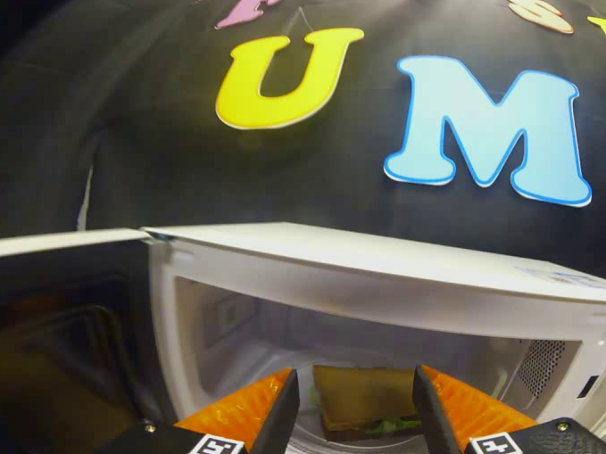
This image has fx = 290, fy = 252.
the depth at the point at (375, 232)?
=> It's roughly 443 mm from the lens.
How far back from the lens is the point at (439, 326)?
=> That's 120 mm.
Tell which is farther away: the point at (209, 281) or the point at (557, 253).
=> The point at (557, 253).
